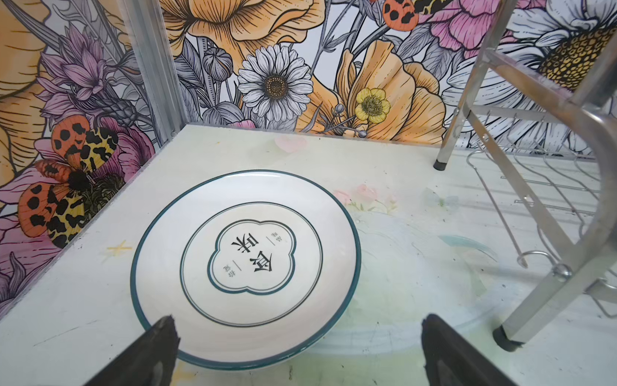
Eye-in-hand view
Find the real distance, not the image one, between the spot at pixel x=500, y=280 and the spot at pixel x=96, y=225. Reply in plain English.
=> Close to 41.1 centimetres.
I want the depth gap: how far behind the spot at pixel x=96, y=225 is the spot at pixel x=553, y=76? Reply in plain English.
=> By about 12.0 centimetres.
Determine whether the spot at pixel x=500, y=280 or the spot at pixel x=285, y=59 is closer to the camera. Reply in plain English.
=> The spot at pixel x=500, y=280, by the look of it.
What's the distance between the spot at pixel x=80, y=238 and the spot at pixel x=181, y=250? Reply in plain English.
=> 11.2 centimetres
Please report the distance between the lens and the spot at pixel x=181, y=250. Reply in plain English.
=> I'd estimate 23.6 centimetres.
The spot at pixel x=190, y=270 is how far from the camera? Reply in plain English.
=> The depth is 22.3 centimetres.
